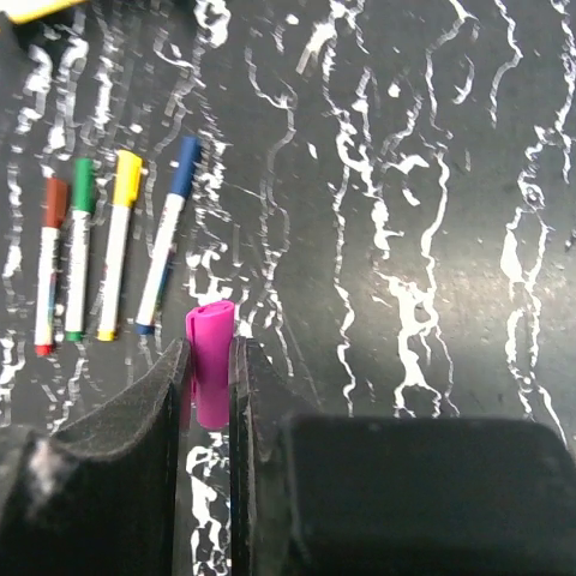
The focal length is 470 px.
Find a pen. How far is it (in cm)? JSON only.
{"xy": [127, 162], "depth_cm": 34.7}
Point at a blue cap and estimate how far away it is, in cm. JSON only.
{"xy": [192, 149], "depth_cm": 32.9}
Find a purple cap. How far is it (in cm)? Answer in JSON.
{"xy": [208, 323], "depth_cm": 13.8}
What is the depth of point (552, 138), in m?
0.250
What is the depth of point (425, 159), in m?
0.275
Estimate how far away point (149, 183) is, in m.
0.351
